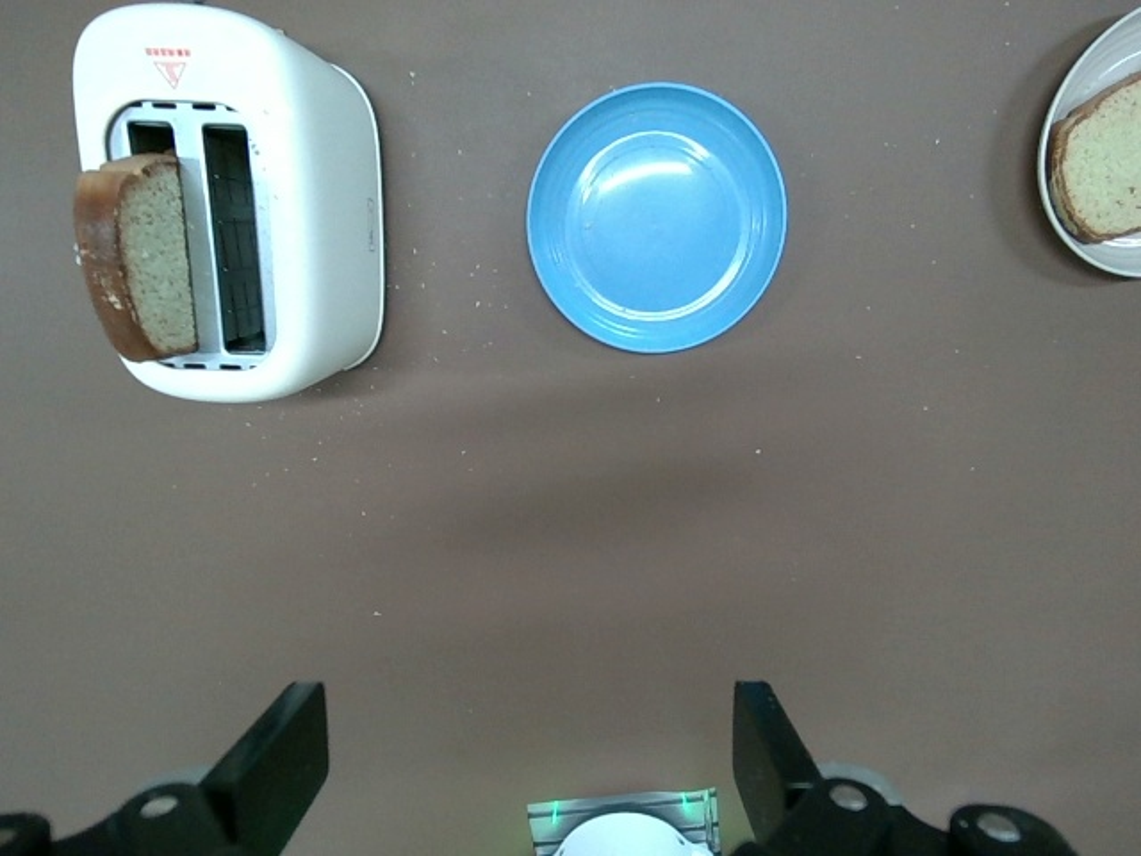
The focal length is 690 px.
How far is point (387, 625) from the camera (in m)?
0.65
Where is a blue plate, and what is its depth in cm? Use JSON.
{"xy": [655, 205], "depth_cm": 53.9}
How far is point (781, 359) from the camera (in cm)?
58.0
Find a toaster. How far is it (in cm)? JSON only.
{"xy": [268, 125], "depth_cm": 38.0}
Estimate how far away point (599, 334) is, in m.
0.55
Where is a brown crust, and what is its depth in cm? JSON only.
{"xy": [100, 188], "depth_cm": 33.4}
